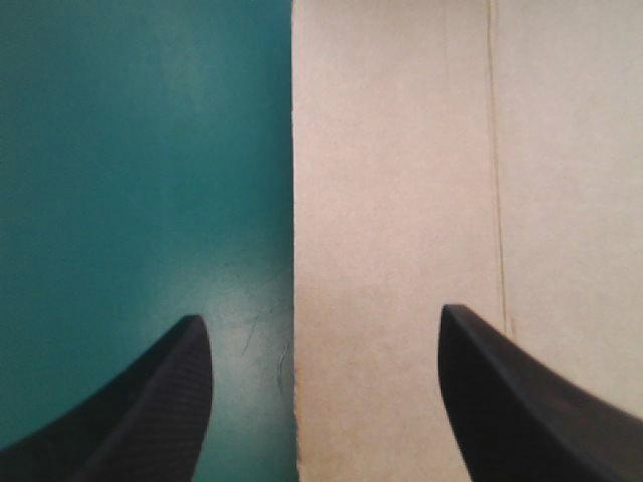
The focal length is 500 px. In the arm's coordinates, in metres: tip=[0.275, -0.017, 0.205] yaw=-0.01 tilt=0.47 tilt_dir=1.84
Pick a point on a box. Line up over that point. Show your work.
Box: pixel (402, 151)
Going straight down, the gripper lands at: (358, 299)
Error right in the picture ≈ 0.025 m
Error up in the picture ≈ 0.076 m
Picture right, in the arm's axes = (cos(yaw), sin(yaw)) = (cos(-0.01), sin(-0.01)) = (1.000, -0.010)
Picture up, in the arm's axes = (-sin(yaw), cos(yaw)) = (0.010, 1.000)
Move = error right × picture right + error up × picture up = 0.025 × (1.000, -0.010) + 0.076 × (0.010, 1.000) = (0.026, 0.076) m
New position = tip + move = (0.275, -0.017) + (0.026, 0.076) = (0.301, 0.059) m
Distance to move = √(0.026² + 0.076²) = 0.080 m
Lined up to begin with (within 0.02 m)? 0.080 ≥ 0.02, so no
